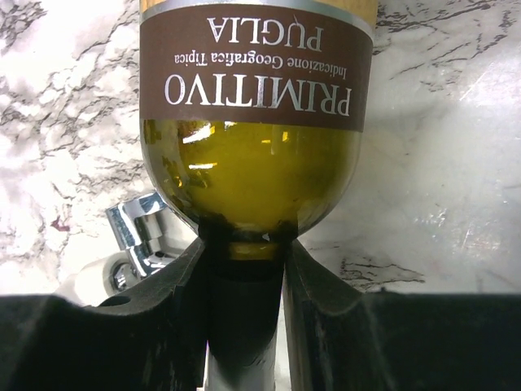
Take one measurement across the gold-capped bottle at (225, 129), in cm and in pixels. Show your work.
True size ≈ 6.4 cm
Edges: (142, 129), (361, 129)
Size in the image = 361 - 142 = 219 px
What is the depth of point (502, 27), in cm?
12.1
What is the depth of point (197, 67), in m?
0.076
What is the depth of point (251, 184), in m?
0.084
